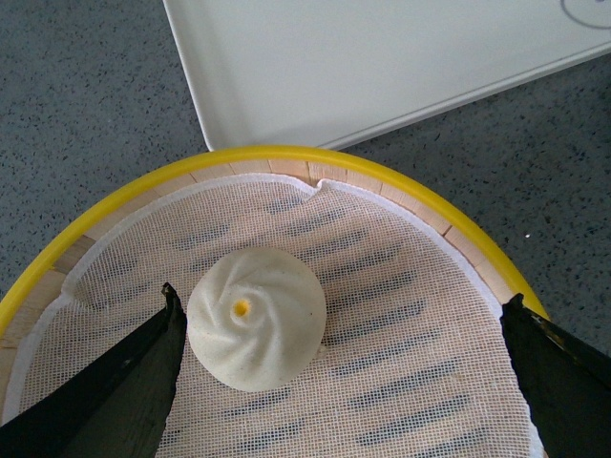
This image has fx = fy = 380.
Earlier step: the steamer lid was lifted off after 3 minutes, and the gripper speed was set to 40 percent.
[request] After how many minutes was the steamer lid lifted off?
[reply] The steamer lid was lifted off after 3 minutes.
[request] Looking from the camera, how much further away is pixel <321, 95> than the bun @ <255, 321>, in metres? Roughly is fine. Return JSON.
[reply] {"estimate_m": 0.11}
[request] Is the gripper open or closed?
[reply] Open
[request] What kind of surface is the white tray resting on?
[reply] A dark, speckled countertop
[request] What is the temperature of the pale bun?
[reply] I can't tell the bun's temperature from a photo.
